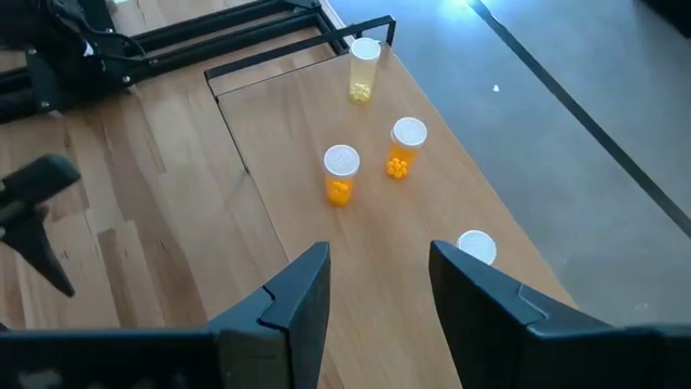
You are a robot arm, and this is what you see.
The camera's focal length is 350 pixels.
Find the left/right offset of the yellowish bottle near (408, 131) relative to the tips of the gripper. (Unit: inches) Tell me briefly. Best guess: 1.3 inches to the right.
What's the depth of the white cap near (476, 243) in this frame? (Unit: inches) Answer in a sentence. I'd say 9.3 inches.
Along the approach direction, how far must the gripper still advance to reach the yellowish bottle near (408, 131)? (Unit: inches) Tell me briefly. Still 6.9 inches.
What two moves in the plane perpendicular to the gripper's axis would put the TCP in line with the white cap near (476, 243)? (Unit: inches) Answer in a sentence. It's 2.9 inches to the right and 2.3 inches down.
